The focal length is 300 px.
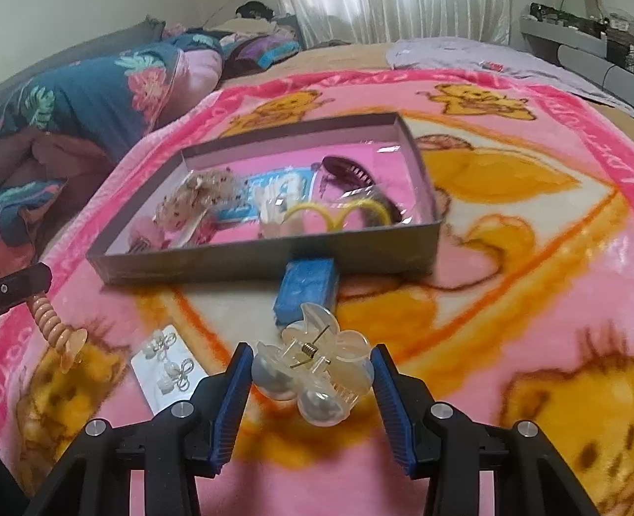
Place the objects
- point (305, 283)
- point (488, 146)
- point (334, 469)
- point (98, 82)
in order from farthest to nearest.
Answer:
point (98, 82), point (488, 146), point (305, 283), point (334, 469)

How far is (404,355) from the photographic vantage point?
5.95 inches

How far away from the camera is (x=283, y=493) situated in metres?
0.106

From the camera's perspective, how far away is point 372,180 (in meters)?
0.223

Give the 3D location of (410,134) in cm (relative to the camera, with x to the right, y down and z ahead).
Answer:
(9.1, -12.2, 27.1)

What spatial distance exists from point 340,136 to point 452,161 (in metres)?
0.139

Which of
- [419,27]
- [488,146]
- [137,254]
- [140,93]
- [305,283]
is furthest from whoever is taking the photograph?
[419,27]

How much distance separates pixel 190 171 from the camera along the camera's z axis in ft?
1.311

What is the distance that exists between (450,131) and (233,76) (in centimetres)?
116.4

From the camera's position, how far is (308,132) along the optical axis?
35.7cm

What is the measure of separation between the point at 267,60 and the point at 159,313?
4.217ft

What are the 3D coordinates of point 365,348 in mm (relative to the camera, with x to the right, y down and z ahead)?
(18, 32, 106)

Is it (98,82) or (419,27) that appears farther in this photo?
(419,27)

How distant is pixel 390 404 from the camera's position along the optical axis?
0.082 metres

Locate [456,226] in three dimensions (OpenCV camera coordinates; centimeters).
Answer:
(10.9, -2.6, 21.9)

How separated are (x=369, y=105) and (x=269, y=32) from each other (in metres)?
1.959

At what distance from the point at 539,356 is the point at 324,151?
1.012 ft

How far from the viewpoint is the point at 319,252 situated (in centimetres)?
18.6

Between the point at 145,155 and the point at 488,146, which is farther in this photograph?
the point at 145,155

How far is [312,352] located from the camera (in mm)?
103

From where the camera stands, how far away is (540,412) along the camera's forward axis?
10.5cm

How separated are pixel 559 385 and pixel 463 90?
1.825 ft

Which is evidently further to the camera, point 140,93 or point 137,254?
point 140,93
